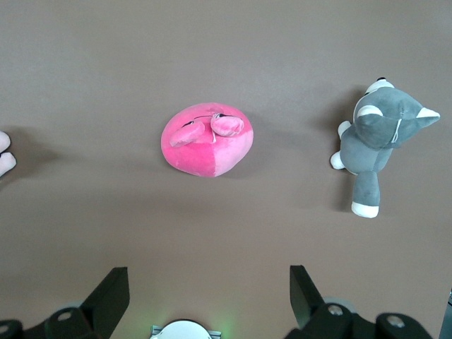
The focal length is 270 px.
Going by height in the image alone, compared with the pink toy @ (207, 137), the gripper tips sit lower.
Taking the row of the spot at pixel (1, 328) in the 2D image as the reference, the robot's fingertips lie above it.
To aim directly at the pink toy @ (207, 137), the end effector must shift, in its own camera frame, up.
